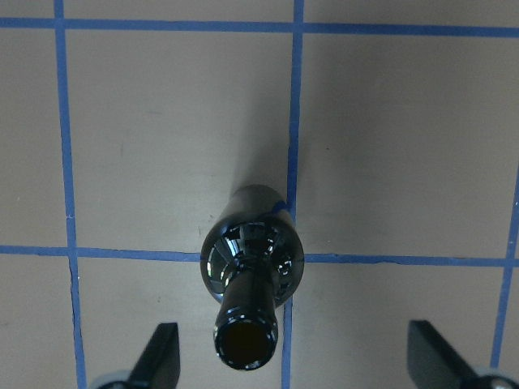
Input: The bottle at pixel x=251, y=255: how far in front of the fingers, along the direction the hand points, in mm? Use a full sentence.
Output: In the pointing direction, the distance still to close between the jaws and the bottle at pixel x=251, y=255 is 73 millimeters.
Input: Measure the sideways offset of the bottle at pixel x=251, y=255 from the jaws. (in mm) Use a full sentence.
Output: Lining my fingers up with the bottle at pixel x=251, y=255 takes a sideways move of 19 millimeters left.
